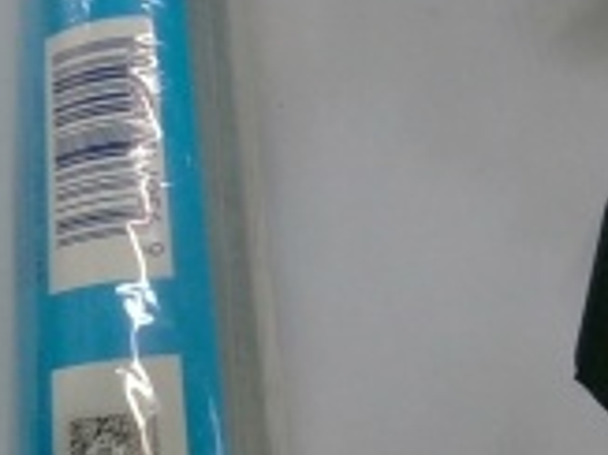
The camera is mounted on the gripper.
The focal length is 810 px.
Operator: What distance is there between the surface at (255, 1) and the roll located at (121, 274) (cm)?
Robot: 13.1 cm.
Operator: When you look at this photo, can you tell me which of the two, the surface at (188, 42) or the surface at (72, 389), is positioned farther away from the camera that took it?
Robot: The surface at (188, 42).
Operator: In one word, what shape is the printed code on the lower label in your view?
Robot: Square
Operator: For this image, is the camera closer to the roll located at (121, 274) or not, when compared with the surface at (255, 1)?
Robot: Yes.
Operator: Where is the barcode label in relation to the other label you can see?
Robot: The barcode label is above the other label, on the same blue item.
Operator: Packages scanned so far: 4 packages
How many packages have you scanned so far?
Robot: I have scanned 4 packages so far.
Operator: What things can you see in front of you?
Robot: I can see a long blue item in shiny clear plastic with a barcode and a square printed code, a pale surface, and part of a dark object at the right edge.
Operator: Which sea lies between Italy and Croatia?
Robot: The Adriatic Sea
